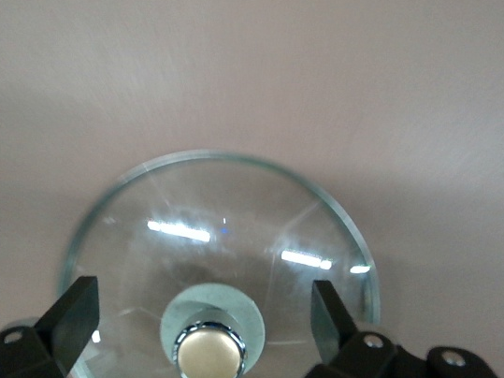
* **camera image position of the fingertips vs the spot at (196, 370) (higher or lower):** higher
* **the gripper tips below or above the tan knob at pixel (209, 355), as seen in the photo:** above
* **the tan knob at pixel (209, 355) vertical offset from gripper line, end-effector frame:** 0.056 metres down
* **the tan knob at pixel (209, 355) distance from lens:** 0.213 metres
